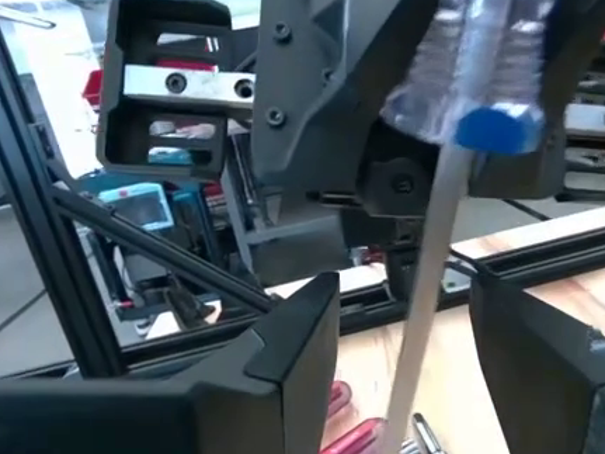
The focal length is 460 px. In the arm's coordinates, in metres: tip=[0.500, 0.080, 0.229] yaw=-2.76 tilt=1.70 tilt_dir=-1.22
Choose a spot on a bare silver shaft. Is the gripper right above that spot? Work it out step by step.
Bare silver shaft: at (454, 163)
Going straight down, the gripper lands at: (408, 286)
Gap right in the image ≈ 0.016 m
Gap up in the image ≈ -0.006 m, ignoring height (the point only appears above the landing spot because of the viewpoint)
Image right, in the arm's axes = (cos(yaw), sin(yaw)) = (cos(-2.76), sin(-2.76)) = (-0.928, -0.372)
Image up, in the arm's axes = (-sin(yaw), cos(yaw)) = (0.372, -0.928)
Move = gap right · image right + gap up · image up = 0.016 · (-0.928, -0.372) + (-0.006) · (0.372, -0.928) = (-0.017, 0.000) m
New position = tip + move = (0.500, 0.080) + (-0.017, 0.000) = (0.483, 0.080) m
Distance to move = √((-0.017)² + 0.000²) = 0.017 m
Lined up (within 0.02 m)? 0.017 < 0.02, so yes
